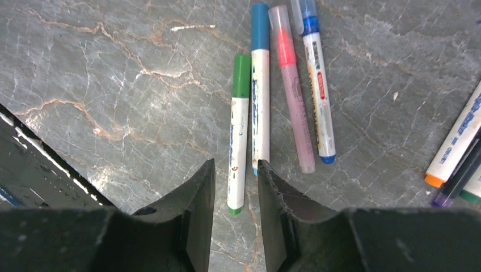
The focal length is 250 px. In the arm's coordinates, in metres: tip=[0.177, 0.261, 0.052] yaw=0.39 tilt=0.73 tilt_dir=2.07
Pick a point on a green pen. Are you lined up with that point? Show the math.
Green pen: pixel (239, 113)
Going straight down, the gripper lands at: (241, 151)
Error right in the picture ≈ -0.002 m
Error up in the picture ≈ 0.028 m
Picture right, in the arm's axes = (cos(yaw), sin(yaw)) = (cos(0.39), sin(0.39)) = (0.925, 0.380)
Picture up, in the arm's axes = (-sin(yaw), cos(yaw)) = (-0.380, 0.925)
Move = error right × picture right + error up × picture up = -0.002 × (0.925, 0.380) + 0.028 × (-0.380, 0.925) = (-0.012, 0.025) m
New position = tip + move = (0.177, 0.261) + (-0.012, 0.025) = (0.165, 0.286) m
Length of the move = √((-0.012)² + 0.025²) = 0.028 m
Lined up (within 0.02 m)? 0.028 ≥ 0.02, so no
